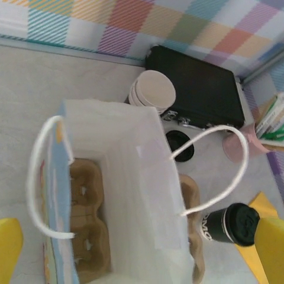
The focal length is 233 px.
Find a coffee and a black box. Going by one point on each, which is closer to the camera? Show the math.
Coffee: pixel (231, 223), depth ~ 46.6 cm
Black box: pixel (196, 88), depth ~ 64.6 cm
Depths: 46.6 < 64.6
Answer: coffee
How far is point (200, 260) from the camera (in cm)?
44.3
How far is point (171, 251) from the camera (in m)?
0.261
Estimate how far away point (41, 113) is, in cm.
49.9
